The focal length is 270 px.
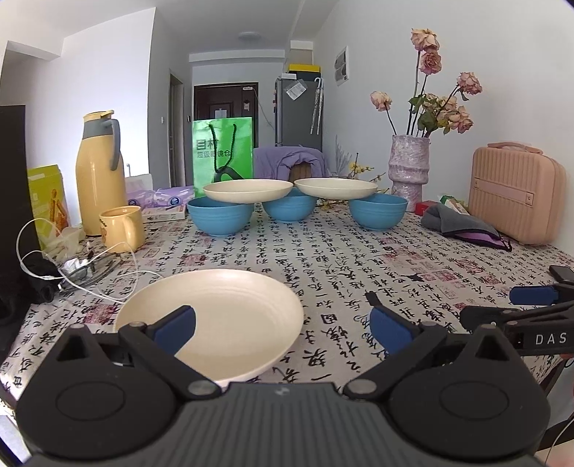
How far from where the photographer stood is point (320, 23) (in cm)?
262.7

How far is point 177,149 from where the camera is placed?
153.26 inches

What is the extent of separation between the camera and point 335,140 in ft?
8.743

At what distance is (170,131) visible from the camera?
3459mm

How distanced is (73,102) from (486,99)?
3.640 metres

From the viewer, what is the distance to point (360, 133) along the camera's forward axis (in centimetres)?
203.3

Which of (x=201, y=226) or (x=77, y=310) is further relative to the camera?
(x=201, y=226)

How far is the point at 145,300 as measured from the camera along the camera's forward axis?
28.3cm

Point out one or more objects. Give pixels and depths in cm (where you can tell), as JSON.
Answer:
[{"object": "yellow mug", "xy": [122, 228], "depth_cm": 44.2}, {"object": "desk", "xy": [359, 260], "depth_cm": 44.6}, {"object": "dark phone", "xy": [563, 272]}, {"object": "thermos", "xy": [99, 172], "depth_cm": 52.8}]

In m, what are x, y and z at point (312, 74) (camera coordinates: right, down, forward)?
(0.320, -1.957, 2.970)

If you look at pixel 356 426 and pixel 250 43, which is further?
pixel 250 43

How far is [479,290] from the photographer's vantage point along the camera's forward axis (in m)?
0.332

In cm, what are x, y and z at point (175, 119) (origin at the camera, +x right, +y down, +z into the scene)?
(-171.6, -177.3, 374.0)

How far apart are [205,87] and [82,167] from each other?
15.309 ft

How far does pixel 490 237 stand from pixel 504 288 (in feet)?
0.768

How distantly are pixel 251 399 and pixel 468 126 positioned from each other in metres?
0.827

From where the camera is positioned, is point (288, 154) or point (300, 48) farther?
point (300, 48)

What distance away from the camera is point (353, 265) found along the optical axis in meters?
0.429
